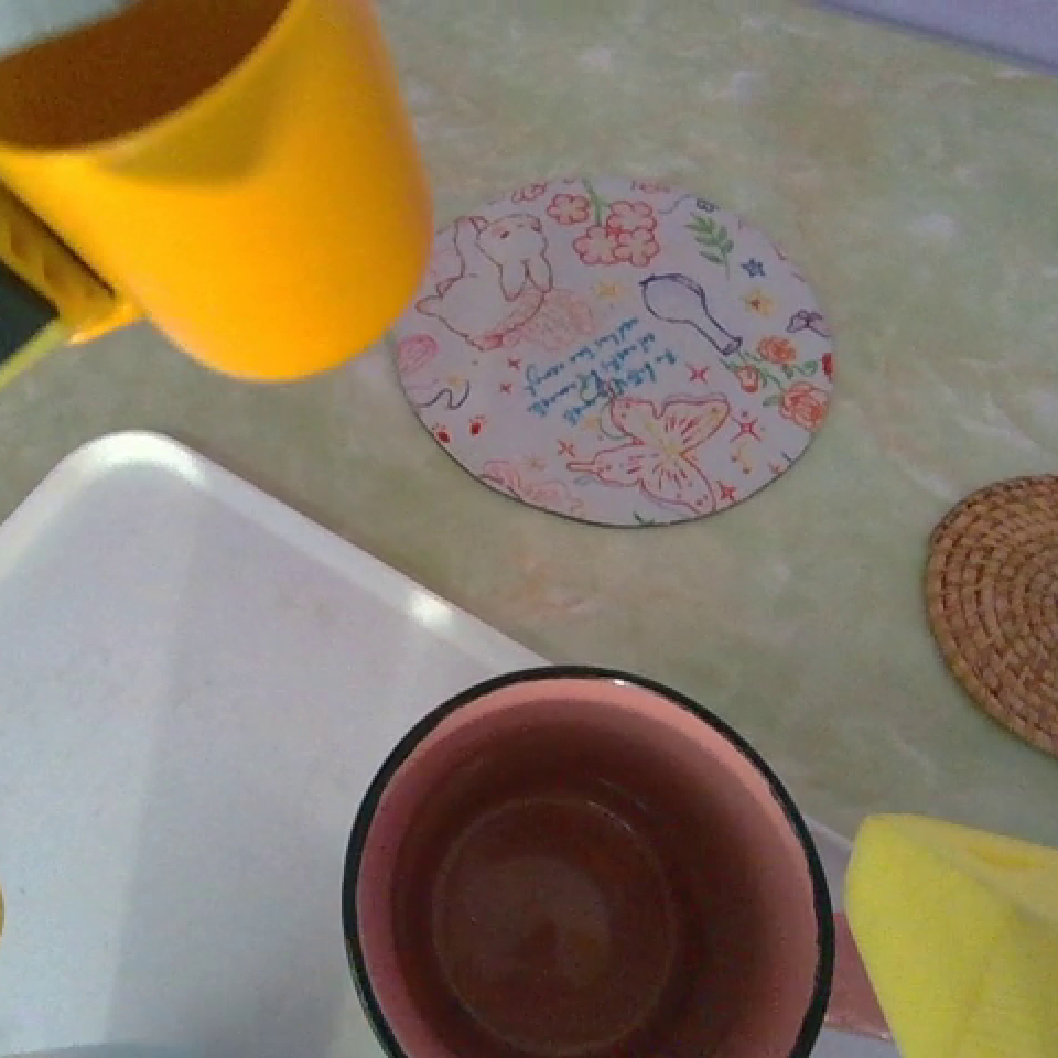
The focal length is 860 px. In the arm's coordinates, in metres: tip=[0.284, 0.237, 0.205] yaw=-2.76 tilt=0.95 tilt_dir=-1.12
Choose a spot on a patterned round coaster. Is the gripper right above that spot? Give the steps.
Patterned round coaster: pixel (1019, 549)
Spot straight below the gripper: (486, 955)
Gap right in the image: about 0.192 m
Gap up in the image: about 0.121 m
Image right, in the arm's axes = (cos(yaw), sin(yaw)) = (cos(-2.76), sin(-2.76)) = (-0.928, -0.372)
Image up, in the arm's axes = (-sin(yaw), cos(yaw)) = (0.372, -0.928)
Move = gap right * image right + gap up * image up = 0.192 * (-0.928, -0.372) + 0.121 * (0.372, -0.928) = (-0.133, -0.184) m
New position = tip + move = (0.284, 0.237) + (-0.133, -0.184) = (0.151, 0.053) m
Distance to move = sqrt((-0.133)^2 + (-0.184)^2) = 0.227 m
Lined up (within 0.02 m)? 0.227 >= 0.02, so no
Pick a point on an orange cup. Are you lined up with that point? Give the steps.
Orange cup: pixel (214, 148)
Spot straight below the gripper: (486, 955)
Gap right in the image: about -0.031 m
Gap up in the image: about 0.113 m
Image right, in the arm's axes = (cos(yaw), sin(yaw)) = (cos(-2.76), sin(-2.76)) = (-0.928, -0.372)
Image up, in the arm's axes = (-sin(yaw), cos(yaw)) = (0.372, -0.928)
Move = gap right * image right + gap up * image up = -0.031 * (-0.928, -0.372) + 0.113 * (0.372, -0.928) = (0.071, -0.093) m
New position = tip + move = (0.284, 0.237) + (0.071, -0.093) = (0.355, 0.144) m
Distance to move = sqrt(0.071^2 + (-0.093)^2) = 0.117 m
Lined up (within 0.02 m)? 0.117 >= 0.02, so no
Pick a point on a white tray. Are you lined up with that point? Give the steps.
White tray: pixel (157, 693)
Spot straight below the gripper: (486, 955)
Gap right in the image: about -0.112 m
Gap up in the image: about 0.087 m
Image right, in the arm's axes = (cos(yaw), sin(yaw)) = (cos(-2.76), sin(-2.76)) = (-0.928, -0.372)
Image up, in the arm's axes = (-sin(yaw), cos(yaw)) = (0.372, -0.928)
Move = gap right * image right + gap up * image up = -0.112 * (-0.928, -0.372) + 0.087 * (0.372, -0.928) = (0.136, -0.039) m
New position = tip + move = (0.284, 0.237) + (0.136, -0.039) = (0.420, 0.198) m
Distance to move = sqrt(0.136^2 + (-0.039)^2) = 0.141 m
Lined up (within 0.02 m)? 0.141 >= 0.02, so no
